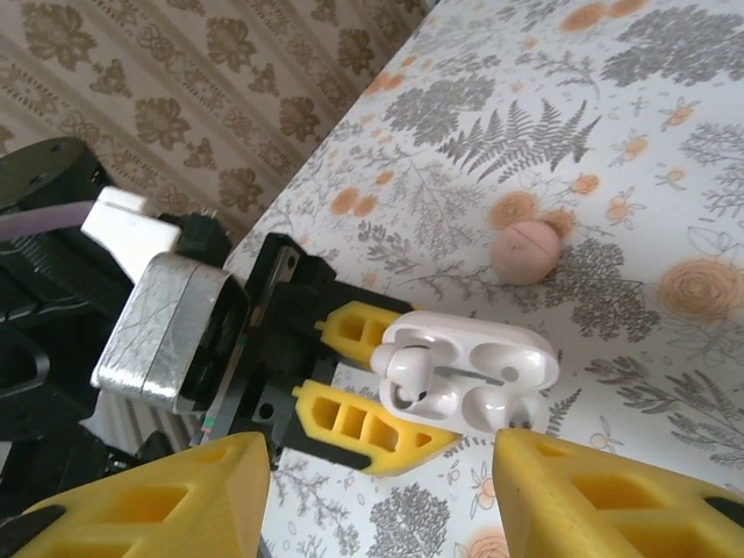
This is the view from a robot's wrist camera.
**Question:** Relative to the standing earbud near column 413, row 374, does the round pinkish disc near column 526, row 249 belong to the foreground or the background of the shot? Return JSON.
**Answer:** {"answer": "the background"}

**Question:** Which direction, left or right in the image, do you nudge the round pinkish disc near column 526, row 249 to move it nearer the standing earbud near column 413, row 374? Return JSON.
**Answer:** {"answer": "left"}

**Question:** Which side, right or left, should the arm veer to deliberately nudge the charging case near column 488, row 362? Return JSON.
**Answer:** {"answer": "right"}

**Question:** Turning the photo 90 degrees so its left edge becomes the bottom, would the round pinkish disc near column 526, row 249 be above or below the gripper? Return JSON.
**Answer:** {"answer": "above"}

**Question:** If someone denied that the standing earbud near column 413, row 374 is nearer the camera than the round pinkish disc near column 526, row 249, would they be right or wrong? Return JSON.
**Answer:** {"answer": "wrong"}

